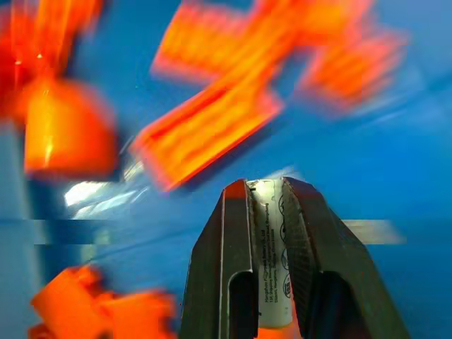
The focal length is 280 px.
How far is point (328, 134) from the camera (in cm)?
13.5
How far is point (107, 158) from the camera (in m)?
0.126
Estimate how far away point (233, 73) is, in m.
0.139
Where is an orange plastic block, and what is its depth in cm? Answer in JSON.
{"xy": [187, 139], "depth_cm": 12.9}
